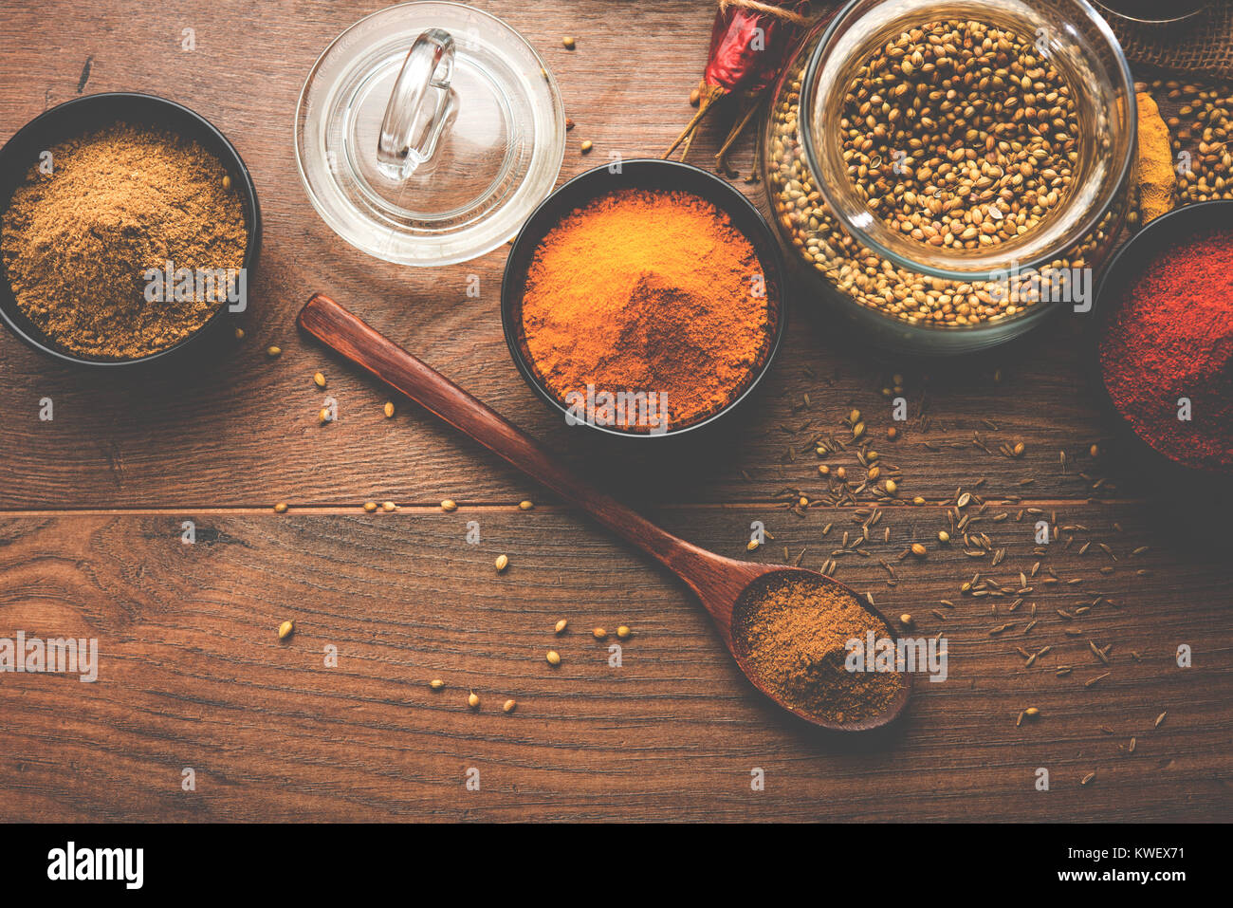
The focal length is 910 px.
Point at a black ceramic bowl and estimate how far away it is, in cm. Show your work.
Position in the image: (641, 180)
Opposite edges: (504, 279), (782, 254)
Size in pixels = sqrt((782 - 504)^2 + (279 - 254)^2) = 279 px
Actual size: about 7.9 cm
Distance = focal length * actual size / size in pixels = 910 * 7.9 / 279 = 25.8 cm
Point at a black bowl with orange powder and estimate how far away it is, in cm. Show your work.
Position in the image: (644, 298)
Opposite edges: (506, 340), (782, 258)
Size in pixels = sqrt((782 - 506)^2 + (340 - 258)^2) = 288 px
Actual size: about 8.0 cm
Distance = focal length * actual size / size in pixels = 910 * 8.0 / 288 = 25.3 cm
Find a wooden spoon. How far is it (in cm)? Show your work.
Position in the image: (562, 481)
Opposite edges: (306, 304), (898, 713)
Size in pixels = sqrt((898 - 306)^2 + (713 - 304)^2) = 720 px
Actual size: about 21.1 cm
Distance = focal length * actual size / size in pixels = 910 * 21.1 / 720 = 26.7 cm
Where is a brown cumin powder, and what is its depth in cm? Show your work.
Position in the image: (814, 649)
Opposite edges: (753, 595), (884, 711)
Size in pixels = sqrt((884 - 753)^2 + (711 - 595)^2) = 175 px
Actual size: about 5.1 cm
Distance = focal length * actual size / size in pixels = 910 * 5.1 / 175 = 26.5 cm
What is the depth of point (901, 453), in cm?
27.2
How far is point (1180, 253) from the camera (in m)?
0.253
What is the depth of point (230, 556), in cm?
27.4
